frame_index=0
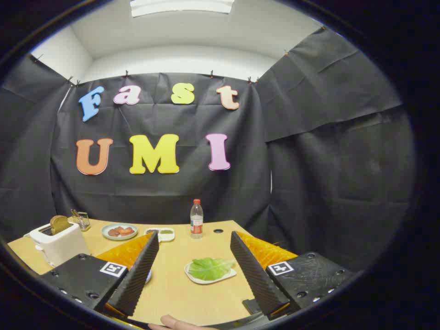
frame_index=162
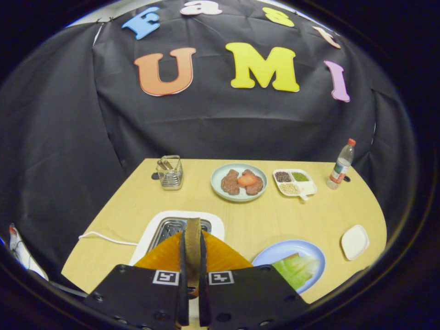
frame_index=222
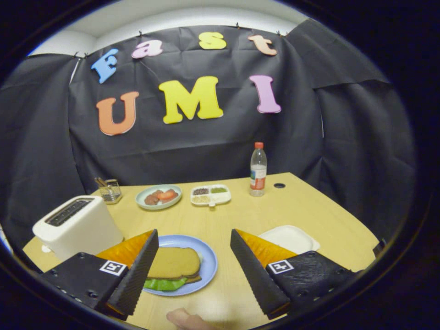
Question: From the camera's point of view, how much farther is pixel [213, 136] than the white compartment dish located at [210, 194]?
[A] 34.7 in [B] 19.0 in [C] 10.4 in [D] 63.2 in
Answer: [C] 10.4 in

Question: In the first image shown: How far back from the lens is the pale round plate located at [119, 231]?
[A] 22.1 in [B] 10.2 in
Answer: [A] 22.1 in

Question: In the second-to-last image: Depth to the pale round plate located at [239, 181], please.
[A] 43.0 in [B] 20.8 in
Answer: [B] 20.8 in

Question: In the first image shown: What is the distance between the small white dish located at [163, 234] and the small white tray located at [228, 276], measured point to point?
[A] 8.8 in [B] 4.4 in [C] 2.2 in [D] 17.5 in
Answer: [D] 17.5 in

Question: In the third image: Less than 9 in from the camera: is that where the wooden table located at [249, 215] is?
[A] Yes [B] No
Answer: [B] No

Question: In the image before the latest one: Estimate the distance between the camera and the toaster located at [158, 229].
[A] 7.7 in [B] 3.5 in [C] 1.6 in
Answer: [A] 7.7 in

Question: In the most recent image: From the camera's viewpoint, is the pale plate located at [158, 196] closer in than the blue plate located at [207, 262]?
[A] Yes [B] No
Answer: [B] No

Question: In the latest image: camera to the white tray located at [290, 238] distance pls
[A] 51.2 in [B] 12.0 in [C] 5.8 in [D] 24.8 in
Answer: [B] 12.0 in

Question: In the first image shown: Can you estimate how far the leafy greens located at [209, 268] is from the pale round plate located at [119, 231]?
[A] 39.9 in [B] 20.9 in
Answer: [B] 20.9 in

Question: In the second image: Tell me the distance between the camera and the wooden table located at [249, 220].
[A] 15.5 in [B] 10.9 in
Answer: [A] 15.5 in

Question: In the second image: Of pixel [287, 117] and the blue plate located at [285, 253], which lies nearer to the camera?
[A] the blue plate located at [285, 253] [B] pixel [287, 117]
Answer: [A] the blue plate located at [285, 253]

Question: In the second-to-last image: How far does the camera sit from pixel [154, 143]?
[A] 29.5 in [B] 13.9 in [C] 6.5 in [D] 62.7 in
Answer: [A] 29.5 in

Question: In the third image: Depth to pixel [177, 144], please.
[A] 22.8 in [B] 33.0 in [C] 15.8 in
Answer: [B] 33.0 in

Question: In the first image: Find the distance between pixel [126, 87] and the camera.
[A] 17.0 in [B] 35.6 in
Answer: [B] 35.6 in

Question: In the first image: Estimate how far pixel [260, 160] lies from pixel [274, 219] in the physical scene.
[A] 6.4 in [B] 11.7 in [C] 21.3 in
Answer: [C] 21.3 in

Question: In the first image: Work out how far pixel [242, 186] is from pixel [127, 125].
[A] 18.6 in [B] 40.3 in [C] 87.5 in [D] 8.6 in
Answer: [B] 40.3 in

